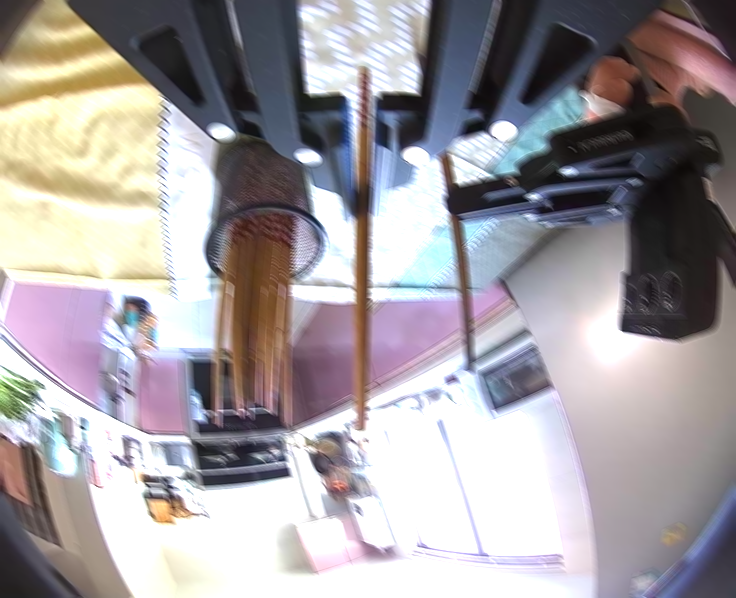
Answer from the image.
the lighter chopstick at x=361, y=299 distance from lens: 4.2 in
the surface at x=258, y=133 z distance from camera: 2.8 in
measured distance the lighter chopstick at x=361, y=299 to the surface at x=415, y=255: 13.0 in
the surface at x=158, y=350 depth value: 72.0 in
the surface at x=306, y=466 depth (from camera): 91.1 in
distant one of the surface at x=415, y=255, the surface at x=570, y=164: The surface at x=415, y=255
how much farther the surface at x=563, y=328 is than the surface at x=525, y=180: 14.1 in
